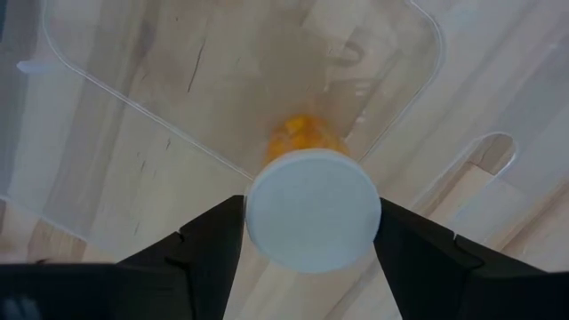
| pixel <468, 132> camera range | 15 centimeters |
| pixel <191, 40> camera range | 14 centimeters |
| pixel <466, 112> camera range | 15 centimeters |
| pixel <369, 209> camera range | 9 centimeters |
